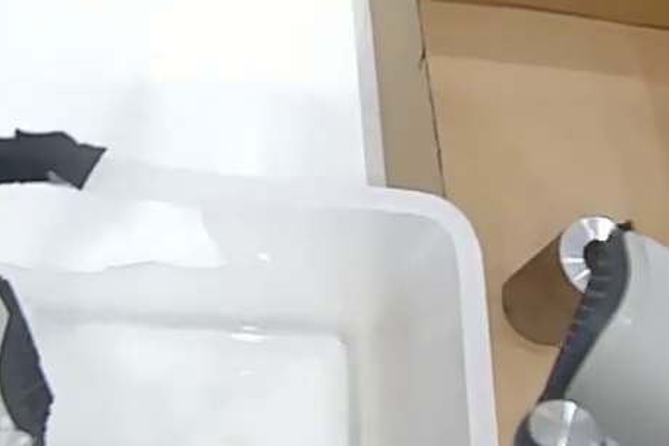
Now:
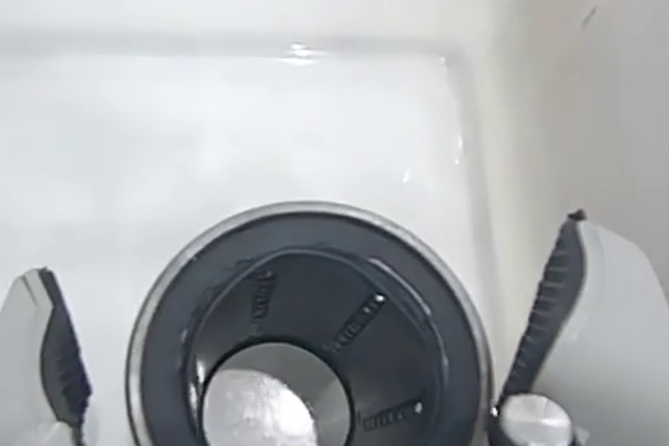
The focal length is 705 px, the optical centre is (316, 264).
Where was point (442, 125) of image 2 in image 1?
[334, 380]
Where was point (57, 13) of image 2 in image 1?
[86, 299]
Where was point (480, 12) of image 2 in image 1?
[361, 311]
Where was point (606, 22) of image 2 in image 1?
[415, 361]
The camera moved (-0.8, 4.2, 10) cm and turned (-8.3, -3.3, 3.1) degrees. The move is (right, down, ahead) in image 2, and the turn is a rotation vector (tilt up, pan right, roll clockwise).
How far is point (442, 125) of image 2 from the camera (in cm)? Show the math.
Same point in image 1: (334, 380)
Lens distortion: small
Corrected for the turn = (334, 380) rotated by (8.3, 3.3, -3.1) degrees = (378, 275)
Parallax in y = 275 - 125 = 150 px
Pixels from centre = 275 - 264 = 11 px
Depth = (focal length * move down - pixels from centre * move ahead) / parallax = (705 * 4.2 - 11 * 10) / 150 = (2961 - 110) / 150 = 2851 / 150 = 19.0 cm
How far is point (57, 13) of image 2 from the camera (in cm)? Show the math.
Same point in image 1: (86, 299)
Lens distortion: small
Corrected for the turn = (86, 299) rotated by (8.3, 3.3, -3.1) degrees = (129, 208)
Parallax in y = 208 - 13 = 195 px
Pixels from centre = 208 - 264 = -56 px
Depth = (focal length * move down - pixels from centre * move ahead) / parallax = (705 * 4.2 - (-56) * 10) / 195 = (2961 - (-560)) / 195 = 3521 / 195 = 18.1 cm
